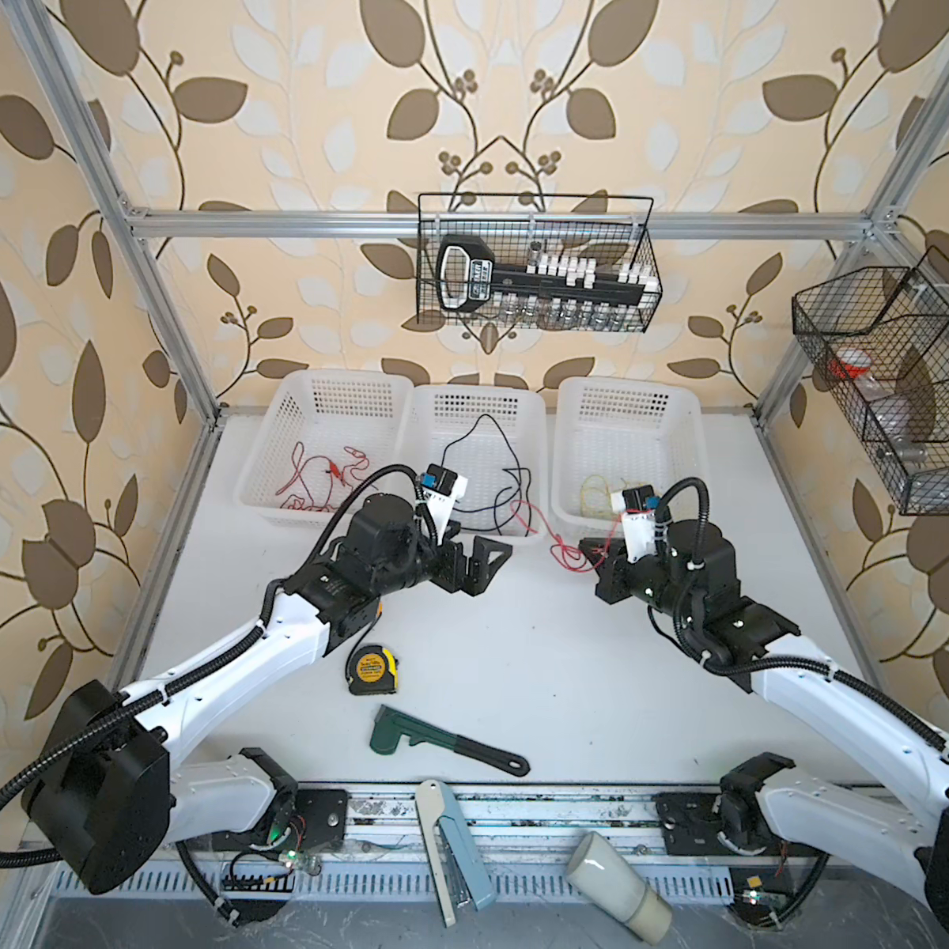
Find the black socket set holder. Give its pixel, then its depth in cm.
(469, 274), 85.3 cm
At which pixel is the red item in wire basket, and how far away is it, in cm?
(849, 364), 81.8 cm
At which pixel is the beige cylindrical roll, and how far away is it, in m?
(593, 867), 0.671 m
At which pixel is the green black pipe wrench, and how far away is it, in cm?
(393, 727), 81.8 cm
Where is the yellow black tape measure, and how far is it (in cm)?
(375, 670), 85.2 cm
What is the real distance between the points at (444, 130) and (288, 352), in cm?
50.4
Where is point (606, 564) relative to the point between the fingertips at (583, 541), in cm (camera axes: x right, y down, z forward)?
0.4, 1.5, -10.5
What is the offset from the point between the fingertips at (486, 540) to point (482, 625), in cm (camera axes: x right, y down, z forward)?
0.2, 15.5, 15.1
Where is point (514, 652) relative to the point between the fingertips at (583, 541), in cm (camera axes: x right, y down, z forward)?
-8.7, 18.4, 9.0
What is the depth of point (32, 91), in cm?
76.9
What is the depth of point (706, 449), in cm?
102.1
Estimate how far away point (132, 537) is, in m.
0.98
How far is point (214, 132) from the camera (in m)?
0.84
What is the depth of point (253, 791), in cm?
61.5
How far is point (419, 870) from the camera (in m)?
0.72
